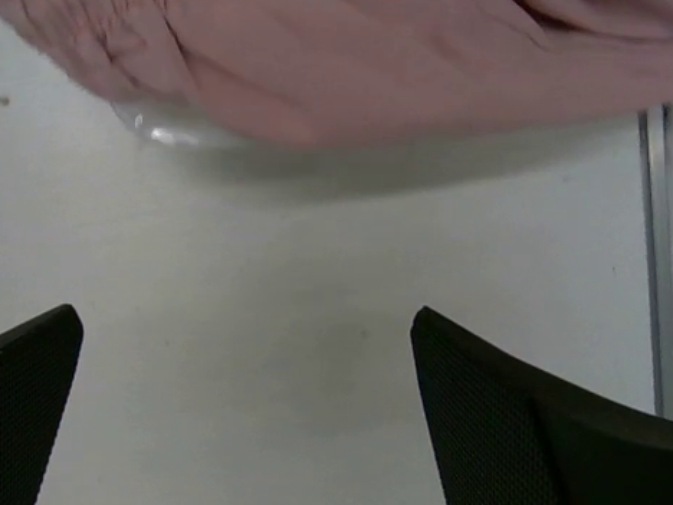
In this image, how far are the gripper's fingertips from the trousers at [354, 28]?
Around 142 mm
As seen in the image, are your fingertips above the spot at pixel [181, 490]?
Yes
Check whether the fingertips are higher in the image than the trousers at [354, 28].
No
